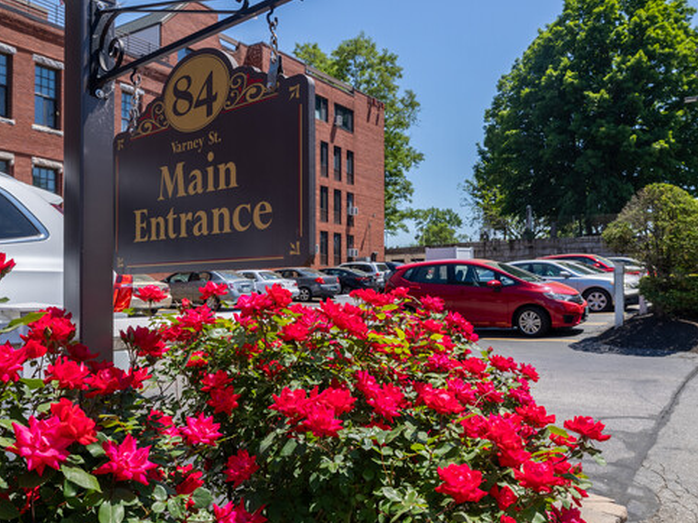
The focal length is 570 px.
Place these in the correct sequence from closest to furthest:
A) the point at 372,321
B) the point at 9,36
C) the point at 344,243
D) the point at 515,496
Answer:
the point at 515,496, the point at 372,321, the point at 9,36, the point at 344,243

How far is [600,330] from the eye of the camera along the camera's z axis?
38.2 ft

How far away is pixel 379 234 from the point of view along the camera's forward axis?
137 ft

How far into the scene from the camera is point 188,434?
1.70 m

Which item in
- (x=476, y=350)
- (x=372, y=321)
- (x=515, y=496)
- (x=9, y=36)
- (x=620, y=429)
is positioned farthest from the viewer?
(x=9, y=36)

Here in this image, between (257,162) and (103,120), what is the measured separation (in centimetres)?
70

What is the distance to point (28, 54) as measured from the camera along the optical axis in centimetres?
2072

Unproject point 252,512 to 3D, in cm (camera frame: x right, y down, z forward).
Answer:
(-31, 79, 178)

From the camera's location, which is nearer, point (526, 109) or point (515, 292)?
point (515, 292)

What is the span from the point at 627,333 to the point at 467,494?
10201mm

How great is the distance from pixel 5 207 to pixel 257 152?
208 cm

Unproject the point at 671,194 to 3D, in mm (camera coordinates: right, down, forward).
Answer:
(6074, -1272, 10928)

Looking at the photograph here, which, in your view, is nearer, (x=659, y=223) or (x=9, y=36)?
(x=659, y=223)

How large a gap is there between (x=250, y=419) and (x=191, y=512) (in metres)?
0.55

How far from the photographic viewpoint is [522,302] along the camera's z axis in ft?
37.9

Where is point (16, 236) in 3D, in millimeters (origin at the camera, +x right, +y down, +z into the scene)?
(-1969, -150, 3263)

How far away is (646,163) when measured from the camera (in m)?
30.2

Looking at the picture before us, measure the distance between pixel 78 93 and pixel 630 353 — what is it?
9.48m

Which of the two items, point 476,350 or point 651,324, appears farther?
point 651,324

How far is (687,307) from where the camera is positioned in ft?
35.7

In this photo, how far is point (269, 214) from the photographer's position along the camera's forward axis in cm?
215

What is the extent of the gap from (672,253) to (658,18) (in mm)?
27523

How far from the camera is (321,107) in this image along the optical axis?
122 feet
